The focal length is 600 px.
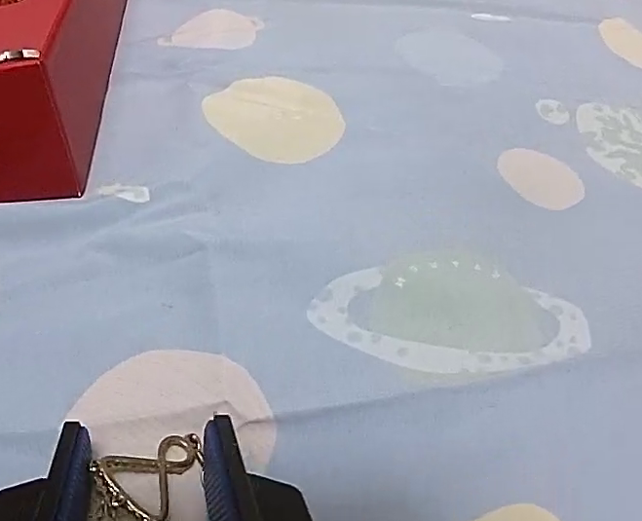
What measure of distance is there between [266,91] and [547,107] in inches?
4.20

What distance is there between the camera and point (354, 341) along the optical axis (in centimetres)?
14.4

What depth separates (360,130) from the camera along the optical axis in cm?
19.4

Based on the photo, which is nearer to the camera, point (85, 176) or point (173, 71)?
point (85, 176)

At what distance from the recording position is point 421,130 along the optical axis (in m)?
0.197

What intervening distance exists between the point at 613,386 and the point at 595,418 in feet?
0.038

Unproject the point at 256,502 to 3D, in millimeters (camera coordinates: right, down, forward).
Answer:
(-9, 38, 88)

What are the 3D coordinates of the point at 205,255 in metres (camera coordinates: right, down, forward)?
(-0.031, -0.001, 0.157)

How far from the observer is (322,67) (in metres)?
0.218

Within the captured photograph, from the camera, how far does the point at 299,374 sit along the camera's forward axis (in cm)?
13.7

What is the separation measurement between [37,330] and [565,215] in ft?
0.514

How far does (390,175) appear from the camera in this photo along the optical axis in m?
0.181

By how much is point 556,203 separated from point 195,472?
0.133 meters

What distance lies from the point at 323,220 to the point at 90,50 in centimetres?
9.6

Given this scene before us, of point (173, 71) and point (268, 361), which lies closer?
point (268, 361)

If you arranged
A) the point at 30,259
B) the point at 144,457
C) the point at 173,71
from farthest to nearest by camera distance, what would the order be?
the point at 173,71
the point at 30,259
the point at 144,457

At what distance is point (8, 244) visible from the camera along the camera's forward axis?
0.155m

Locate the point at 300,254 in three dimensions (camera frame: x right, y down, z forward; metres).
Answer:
(-0.005, -0.002, 0.160)

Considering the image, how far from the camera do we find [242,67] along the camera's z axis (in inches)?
8.48

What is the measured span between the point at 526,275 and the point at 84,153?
0.439 ft

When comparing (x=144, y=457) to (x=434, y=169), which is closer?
(x=144, y=457)

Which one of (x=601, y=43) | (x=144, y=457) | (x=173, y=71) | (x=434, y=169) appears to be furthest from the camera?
(x=601, y=43)

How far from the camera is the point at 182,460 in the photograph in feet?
0.399
